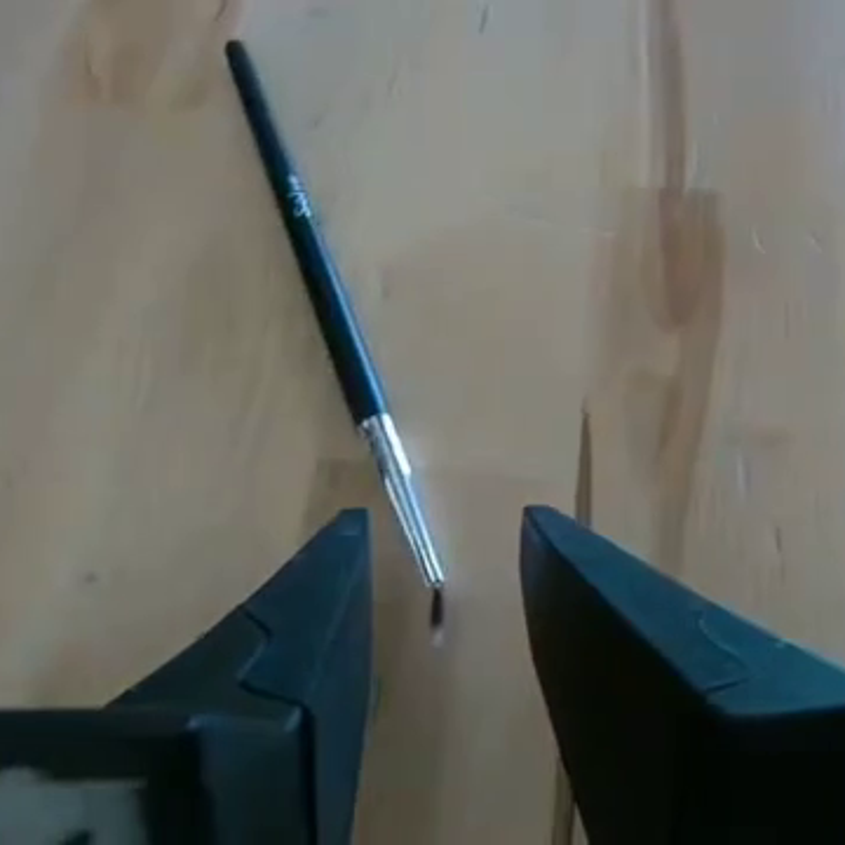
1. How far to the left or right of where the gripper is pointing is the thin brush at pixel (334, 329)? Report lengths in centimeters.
left by 2.0
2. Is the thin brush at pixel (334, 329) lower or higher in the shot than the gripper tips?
higher
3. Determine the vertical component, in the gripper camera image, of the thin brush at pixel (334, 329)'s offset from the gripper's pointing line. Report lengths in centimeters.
up by 2.1
